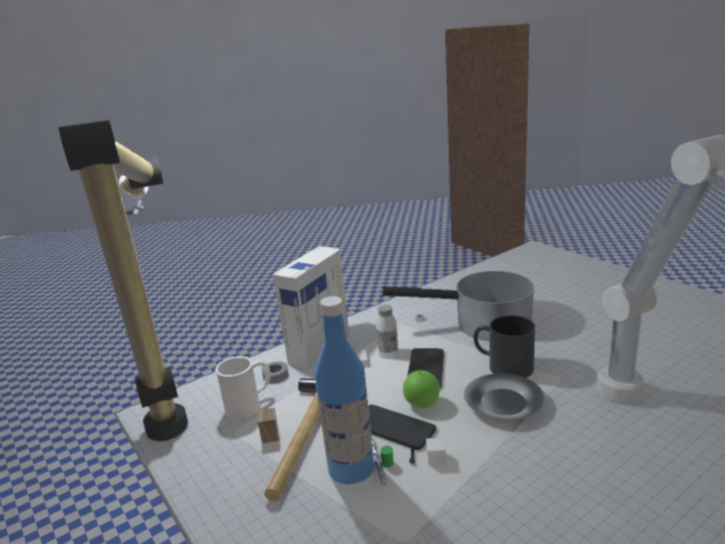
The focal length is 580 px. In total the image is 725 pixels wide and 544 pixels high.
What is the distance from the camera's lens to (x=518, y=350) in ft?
3.613

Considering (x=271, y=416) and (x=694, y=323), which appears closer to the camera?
(x=271, y=416)

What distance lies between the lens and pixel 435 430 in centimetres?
100.6

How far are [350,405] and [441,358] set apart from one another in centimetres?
39.4

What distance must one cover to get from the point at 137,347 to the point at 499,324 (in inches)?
26.65

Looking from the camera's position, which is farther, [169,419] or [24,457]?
[24,457]

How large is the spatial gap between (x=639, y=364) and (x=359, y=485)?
0.613m

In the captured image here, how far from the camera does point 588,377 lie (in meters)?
1.114

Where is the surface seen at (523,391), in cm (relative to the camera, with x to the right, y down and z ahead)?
(29.9, 22.1, 108.0)

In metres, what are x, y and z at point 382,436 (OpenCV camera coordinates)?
(0.034, 0.283, 1.002)

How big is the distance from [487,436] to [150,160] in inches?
32.57

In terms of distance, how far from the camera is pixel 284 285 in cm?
116.4

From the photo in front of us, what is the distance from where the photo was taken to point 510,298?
1.382 meters

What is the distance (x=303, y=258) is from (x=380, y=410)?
36.3 centimetres

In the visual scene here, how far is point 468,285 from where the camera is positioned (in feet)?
4.502

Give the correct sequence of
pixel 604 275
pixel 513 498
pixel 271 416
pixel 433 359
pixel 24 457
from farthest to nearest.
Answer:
pixel 24 457 > pixel 604 275 > pixel 433 359 > pixel 271 416 > pixel 513 498

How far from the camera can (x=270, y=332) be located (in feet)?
9.259

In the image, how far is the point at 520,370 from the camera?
44.04 inches

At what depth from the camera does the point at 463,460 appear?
938 millimetres

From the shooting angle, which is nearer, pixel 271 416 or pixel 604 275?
pixel 271 416

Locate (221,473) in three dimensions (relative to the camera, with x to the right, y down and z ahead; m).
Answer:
(-0.232, 0.331, 0.961)

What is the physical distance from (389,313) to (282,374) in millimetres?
251

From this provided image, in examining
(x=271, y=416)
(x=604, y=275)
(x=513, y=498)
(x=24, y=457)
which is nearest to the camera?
(x=513, y=498)
